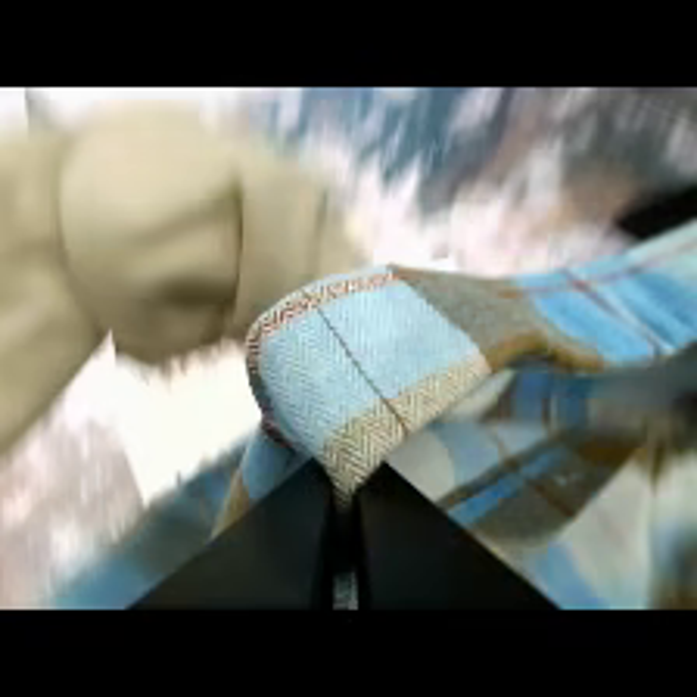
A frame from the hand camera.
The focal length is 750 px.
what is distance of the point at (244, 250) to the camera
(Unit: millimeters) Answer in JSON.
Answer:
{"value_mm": 492}
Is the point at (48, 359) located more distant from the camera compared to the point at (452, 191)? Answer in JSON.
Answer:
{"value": false}
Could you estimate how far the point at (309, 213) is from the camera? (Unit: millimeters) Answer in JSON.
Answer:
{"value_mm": 520}
